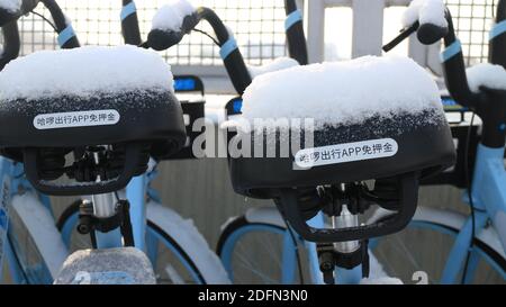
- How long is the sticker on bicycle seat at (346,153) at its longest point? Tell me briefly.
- Best guess, 10 cm.
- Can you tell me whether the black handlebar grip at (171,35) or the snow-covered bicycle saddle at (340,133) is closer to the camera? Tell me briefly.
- The snow-covered bicycle saddle, it seems.
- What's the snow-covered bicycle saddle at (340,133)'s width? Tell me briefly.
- roughly 21 cm
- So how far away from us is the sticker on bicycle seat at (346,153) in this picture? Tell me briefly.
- Roughly 106 cm.
